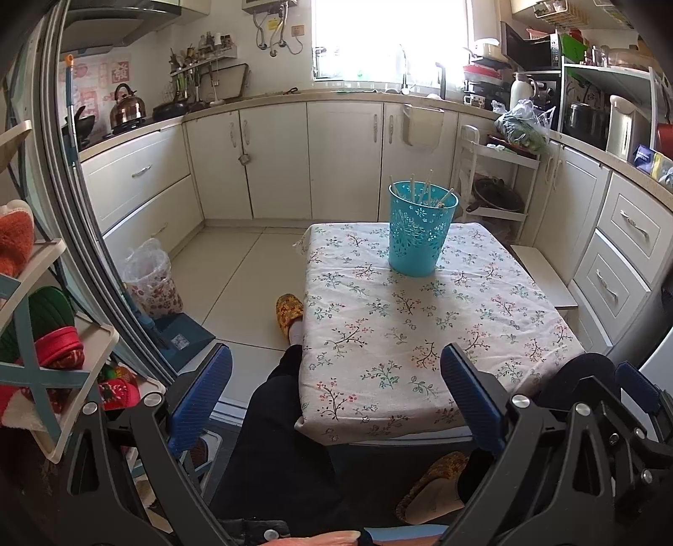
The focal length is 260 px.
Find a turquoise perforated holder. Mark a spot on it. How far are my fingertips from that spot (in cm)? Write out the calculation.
Where the fingertips would meet: at (334, 340), depth ≈ 13.1 cm
Turquoise perforated holder: at (421, 229), depth ≈ 42.2 cm
Ahead = object depth − fingertip depth = 42.2 − 13.1 = 29.1 cm
Right of the fingertips ≈ 14.8 cm
Down from the fingertips ≈ -11.0 cm
Distance = √(ahead² + right² + down²) = √(29.1² + 14.8² + (-11.0)²) = 34.5 cm
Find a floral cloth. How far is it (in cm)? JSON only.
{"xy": [399, 336], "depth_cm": 37.9}
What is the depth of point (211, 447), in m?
0.571
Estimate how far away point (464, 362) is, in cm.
9.1
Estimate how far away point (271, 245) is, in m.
1.396
